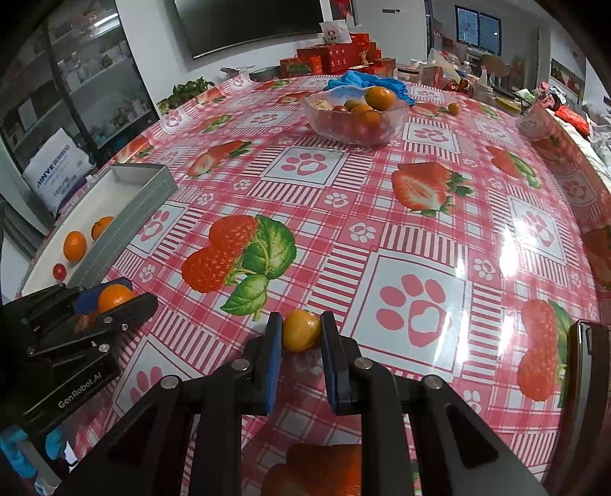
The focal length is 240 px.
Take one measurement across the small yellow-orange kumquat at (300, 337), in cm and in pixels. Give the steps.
Physical span: about 2.2 cm
Endpoints: (298, 353), (304, 309)
Span in pixels = sqrt((304 - 298)^2 + (353 - 309)^2) = 44 px
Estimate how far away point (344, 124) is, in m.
0.20
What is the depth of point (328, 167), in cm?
21.5
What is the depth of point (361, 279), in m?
0.14
